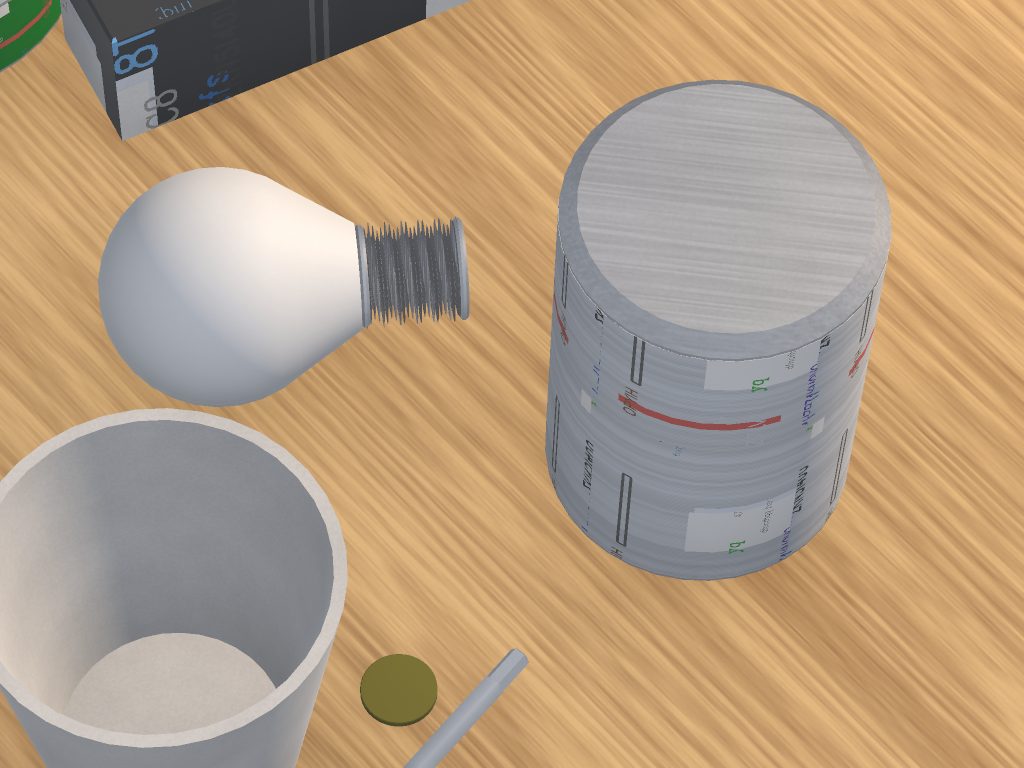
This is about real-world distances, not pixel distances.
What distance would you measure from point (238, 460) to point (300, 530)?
2.1cm

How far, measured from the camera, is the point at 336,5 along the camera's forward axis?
1016 millimetres

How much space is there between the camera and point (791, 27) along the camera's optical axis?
1043mm

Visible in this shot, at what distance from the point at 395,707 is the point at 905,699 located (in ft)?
0.40

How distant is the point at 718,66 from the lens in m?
1.04

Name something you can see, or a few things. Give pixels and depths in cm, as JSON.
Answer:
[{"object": "cup", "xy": [166, 594], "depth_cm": 93.2}, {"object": "coin", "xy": [398, 690], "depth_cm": 94.0}]

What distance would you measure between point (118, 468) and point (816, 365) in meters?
0.16

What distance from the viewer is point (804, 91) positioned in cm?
103.3

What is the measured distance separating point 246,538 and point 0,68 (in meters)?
0.18

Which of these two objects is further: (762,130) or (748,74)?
(748,74)

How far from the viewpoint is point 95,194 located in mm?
1012

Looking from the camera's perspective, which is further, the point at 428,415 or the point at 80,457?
the point at 428,415

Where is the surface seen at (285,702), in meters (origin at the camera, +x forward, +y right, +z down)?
(0.852, -0.048, 0.068)

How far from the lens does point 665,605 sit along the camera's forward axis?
3.133 feet

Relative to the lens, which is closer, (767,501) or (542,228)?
(767,501)

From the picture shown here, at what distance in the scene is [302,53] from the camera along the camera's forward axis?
3.368 ft

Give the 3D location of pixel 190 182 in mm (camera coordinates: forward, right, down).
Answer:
(950, -76, -48)

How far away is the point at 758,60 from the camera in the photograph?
40.85 inches
